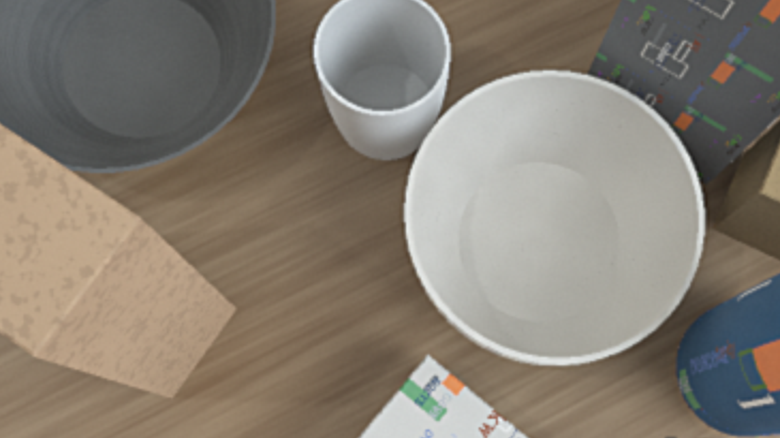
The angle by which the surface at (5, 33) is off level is 61 degrees.
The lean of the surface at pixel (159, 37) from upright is 90 degrees.
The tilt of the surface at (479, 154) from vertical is 37 degrees.
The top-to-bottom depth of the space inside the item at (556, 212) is 5 centimeters.
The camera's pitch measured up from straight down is 13 degrees.
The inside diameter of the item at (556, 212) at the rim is 10 centimeters.
